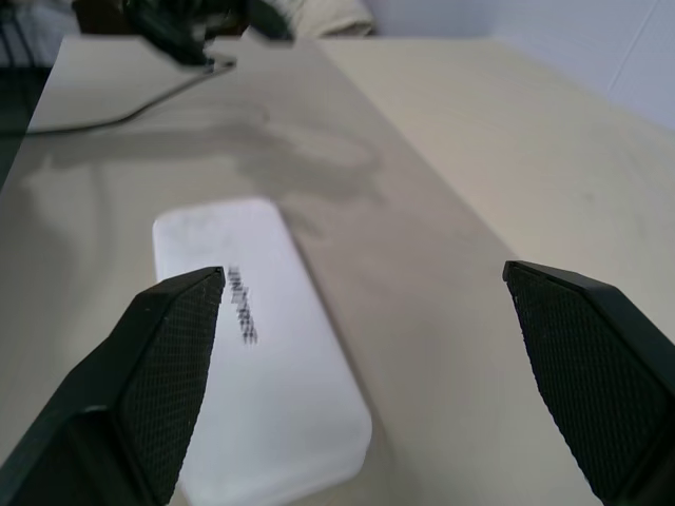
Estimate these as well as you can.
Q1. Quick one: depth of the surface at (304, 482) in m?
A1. around 0.194 metres

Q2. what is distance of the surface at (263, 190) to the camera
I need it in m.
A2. around 0.375 metres

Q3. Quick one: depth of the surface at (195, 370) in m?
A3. around 0.081 metres

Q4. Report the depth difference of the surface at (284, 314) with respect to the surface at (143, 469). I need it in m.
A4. around 0.192 metres

